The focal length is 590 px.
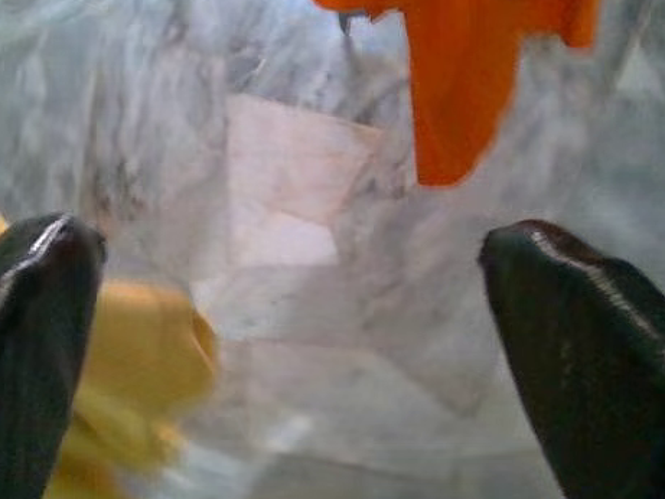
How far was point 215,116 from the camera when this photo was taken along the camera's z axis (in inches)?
43.00

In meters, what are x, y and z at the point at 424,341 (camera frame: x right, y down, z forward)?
(0.126, 0.126, 0.825)

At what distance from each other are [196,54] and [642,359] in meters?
1.247

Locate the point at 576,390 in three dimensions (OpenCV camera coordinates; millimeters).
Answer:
(31, 18, 77)

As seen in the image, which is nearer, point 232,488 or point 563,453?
point 563,453

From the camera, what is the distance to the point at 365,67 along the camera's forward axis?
42.34 inches

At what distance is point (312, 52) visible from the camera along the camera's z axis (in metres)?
1.123

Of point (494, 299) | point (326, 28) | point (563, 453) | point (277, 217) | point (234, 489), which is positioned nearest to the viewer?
point (563, 453)

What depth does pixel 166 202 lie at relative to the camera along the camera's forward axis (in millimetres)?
1010

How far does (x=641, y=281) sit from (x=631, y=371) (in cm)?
1.4

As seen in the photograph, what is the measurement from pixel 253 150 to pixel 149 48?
1.398 ft

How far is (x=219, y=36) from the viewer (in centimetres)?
120.4

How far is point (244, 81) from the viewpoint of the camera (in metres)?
1.123

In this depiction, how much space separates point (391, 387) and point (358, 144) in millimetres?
410

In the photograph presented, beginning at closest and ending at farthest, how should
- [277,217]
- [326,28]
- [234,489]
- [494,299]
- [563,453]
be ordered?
[563,453] → [494,299] → [234,489] → [277,217] → [326,28]

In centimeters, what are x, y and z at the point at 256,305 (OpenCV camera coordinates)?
(-11.8, 8.4, 88.7)

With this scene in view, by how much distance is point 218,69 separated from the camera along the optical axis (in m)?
1.155

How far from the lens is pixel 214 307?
35.26 inches

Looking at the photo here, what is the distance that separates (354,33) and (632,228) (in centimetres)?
61.0

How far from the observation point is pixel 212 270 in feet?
3.040

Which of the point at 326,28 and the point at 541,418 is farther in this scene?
the point at 326,28

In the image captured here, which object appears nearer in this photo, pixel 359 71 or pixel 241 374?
pixel 241 374

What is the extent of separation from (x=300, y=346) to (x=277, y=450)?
145 mm
